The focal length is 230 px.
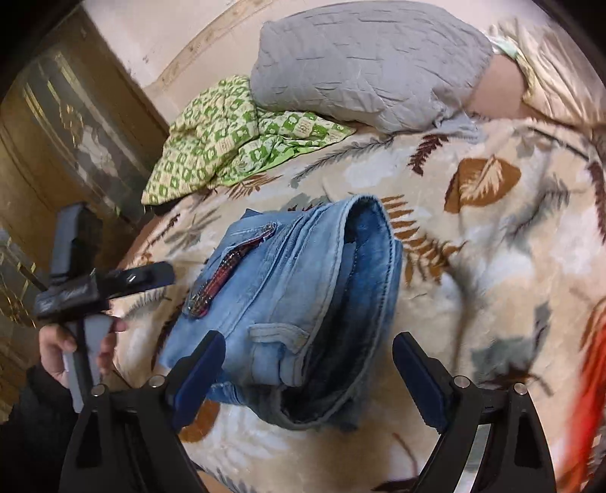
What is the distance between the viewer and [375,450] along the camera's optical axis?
0.128 m

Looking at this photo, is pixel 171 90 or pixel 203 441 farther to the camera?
pixel 171 90

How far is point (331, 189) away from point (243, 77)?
541mm

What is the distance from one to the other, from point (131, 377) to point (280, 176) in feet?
1.561

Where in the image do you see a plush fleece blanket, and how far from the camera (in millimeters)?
(473, 242), 173 millimeters

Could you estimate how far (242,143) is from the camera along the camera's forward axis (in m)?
0.493

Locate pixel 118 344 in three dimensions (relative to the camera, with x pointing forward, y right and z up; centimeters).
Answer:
(35.2, -40.0, -16.4)

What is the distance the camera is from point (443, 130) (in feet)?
1.009

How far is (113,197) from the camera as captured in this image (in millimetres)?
789

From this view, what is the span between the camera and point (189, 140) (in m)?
0.585

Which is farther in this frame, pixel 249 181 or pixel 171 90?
pixel 171 90

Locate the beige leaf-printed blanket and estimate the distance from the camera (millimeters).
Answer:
(492, 265), 128 millimeters

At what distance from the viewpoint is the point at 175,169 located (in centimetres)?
56.9

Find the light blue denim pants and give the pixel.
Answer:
[299,288]

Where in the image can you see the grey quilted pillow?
[363,64]

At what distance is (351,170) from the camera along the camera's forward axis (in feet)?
1.162

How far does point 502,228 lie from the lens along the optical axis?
150 mm

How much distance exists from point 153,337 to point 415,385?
1.234 feet

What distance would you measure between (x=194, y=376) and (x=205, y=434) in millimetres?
193

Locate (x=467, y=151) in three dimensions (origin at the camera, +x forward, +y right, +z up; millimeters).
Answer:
(265, 250, 179)

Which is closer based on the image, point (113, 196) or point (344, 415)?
point (344, 415)
